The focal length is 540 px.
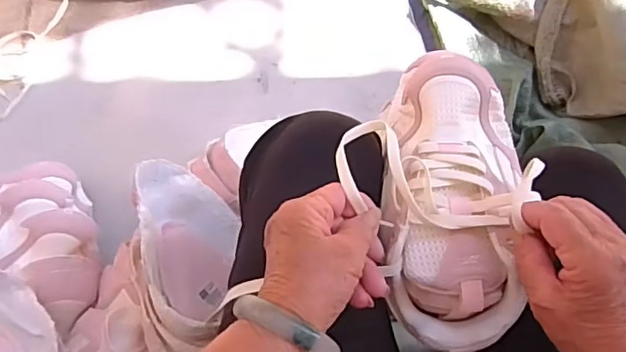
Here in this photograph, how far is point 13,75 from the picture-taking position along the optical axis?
90.0 cm

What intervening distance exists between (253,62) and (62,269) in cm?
40.6

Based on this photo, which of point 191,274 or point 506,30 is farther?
point 506,30

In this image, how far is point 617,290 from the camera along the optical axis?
29.7cm

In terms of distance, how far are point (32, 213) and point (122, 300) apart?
6.90 inches

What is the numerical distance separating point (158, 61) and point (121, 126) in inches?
4.72

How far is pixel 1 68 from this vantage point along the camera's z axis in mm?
905

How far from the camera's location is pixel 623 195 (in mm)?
445

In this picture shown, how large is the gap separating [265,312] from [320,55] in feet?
2.135

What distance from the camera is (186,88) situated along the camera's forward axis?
87.5 centimetres

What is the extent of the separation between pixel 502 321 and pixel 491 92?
0.563 feet

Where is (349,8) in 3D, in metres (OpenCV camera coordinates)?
(0.065, -0.288, 0.912)

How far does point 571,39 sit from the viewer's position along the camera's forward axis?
805mm

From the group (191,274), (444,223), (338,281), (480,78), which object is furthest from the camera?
(191,274)

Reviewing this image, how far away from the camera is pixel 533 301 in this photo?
32.6 centimetres

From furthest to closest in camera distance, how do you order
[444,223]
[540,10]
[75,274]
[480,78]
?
[540,10] → [75,274] → [480,78] → [444,223]

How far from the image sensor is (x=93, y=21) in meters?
0.932

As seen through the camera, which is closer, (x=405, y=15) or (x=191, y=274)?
(x=191, y=274)

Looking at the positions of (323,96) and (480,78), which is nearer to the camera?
(480,78)

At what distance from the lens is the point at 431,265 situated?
37.3 centimetres

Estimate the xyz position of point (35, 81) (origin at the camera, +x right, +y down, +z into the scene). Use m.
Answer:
(-0.440, -0.152, 0.899)

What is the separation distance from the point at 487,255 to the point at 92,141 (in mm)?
698

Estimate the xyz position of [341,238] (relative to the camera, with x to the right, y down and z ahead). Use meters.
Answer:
(0.018, 0.037, 0.326)
